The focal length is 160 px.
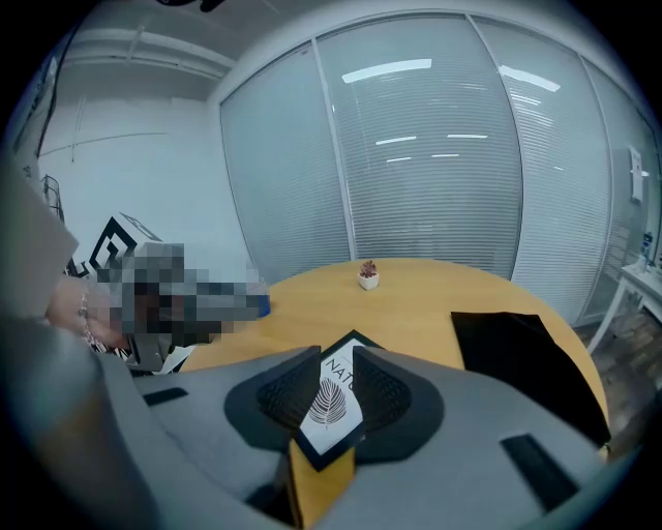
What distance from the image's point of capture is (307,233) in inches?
45.35

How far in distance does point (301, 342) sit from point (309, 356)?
0.853 ft

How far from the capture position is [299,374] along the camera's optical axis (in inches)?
3.07

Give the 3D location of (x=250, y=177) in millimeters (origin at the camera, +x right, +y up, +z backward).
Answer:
(-692, 757, -1131)

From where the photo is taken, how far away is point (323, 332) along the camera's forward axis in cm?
34.4

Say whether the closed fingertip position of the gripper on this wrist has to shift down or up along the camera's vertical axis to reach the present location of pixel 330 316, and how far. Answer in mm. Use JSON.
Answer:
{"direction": "down", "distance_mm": 76}

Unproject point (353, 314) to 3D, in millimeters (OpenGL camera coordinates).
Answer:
(53, -122, -391)

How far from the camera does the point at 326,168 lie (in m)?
0.91

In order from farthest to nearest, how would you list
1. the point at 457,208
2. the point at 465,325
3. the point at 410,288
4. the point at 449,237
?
the point at 449,237 > the point at 457,208 > the point at 410,288 > the point at 465,325

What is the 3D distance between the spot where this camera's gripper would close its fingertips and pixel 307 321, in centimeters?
30.2

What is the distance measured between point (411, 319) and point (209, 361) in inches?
19.18

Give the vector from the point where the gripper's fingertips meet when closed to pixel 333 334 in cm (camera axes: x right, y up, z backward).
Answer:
(0.9, -9.9, -22.6)

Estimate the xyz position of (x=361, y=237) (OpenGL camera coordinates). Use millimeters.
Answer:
(192, 195, -1021)

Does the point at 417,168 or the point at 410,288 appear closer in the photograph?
the point at 410,288

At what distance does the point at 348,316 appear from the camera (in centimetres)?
38.7

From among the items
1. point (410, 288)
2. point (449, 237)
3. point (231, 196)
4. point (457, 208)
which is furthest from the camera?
point (231, 196)

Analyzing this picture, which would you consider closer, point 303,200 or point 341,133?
point 341,133

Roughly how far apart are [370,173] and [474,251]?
2.590ft

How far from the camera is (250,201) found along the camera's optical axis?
4.023 feet

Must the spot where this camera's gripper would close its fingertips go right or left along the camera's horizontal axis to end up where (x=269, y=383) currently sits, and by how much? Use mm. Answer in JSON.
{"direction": "left", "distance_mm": 20}

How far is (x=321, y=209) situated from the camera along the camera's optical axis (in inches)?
40.90

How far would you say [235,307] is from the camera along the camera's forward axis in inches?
5.37

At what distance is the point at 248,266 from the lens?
1.52m

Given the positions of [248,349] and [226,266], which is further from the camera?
[226,266]

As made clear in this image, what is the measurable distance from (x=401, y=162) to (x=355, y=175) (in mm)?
285

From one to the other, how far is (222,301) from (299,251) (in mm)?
1136

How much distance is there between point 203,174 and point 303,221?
1138 millimetres
